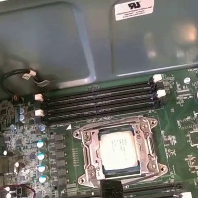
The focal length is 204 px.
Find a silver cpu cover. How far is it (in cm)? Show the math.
Location: (148, 149)
Edges: (115, 120), (123, 178)
Apparent size = √((123 - 115)² + (178 - 120)²) = 59 px
True size ≈ 6.8 cm
Depth = focal length · true size / apparent size = 204 · 6.8 / 59 = 23.5 cm
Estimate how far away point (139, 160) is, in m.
0.23
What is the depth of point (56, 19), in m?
0.16
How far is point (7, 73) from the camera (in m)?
0.21
